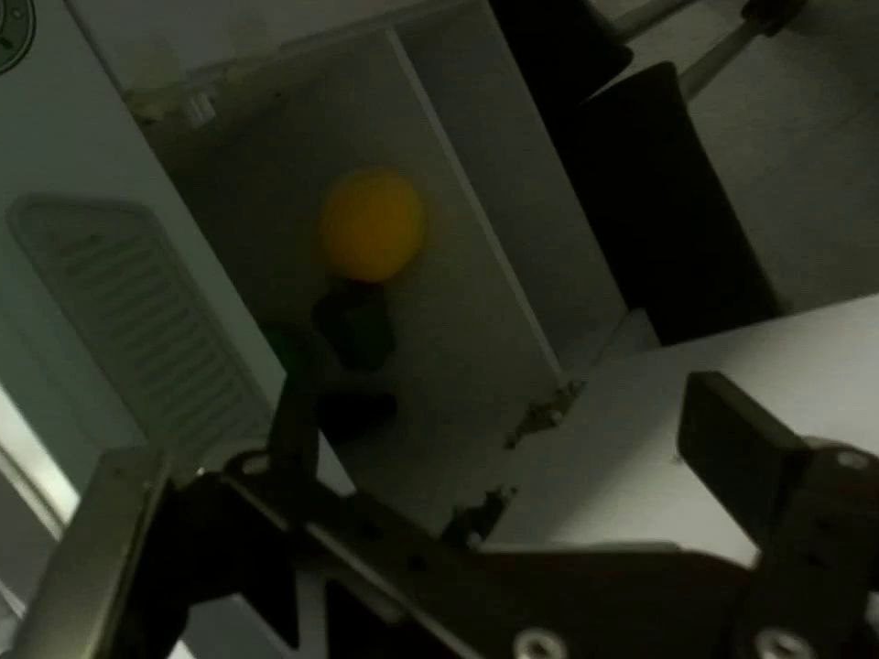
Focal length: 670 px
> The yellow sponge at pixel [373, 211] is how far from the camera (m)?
0.381 m
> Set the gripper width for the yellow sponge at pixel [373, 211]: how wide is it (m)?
0.062 m
